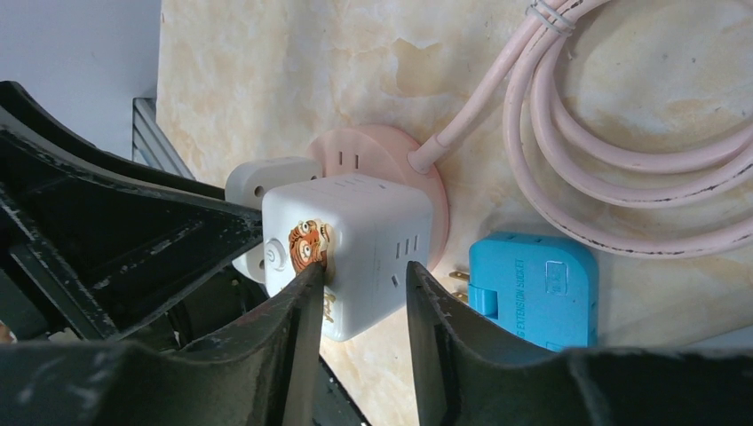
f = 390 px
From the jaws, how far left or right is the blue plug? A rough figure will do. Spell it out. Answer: Seven centimetres right
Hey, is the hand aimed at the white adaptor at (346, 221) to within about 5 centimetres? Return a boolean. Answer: True
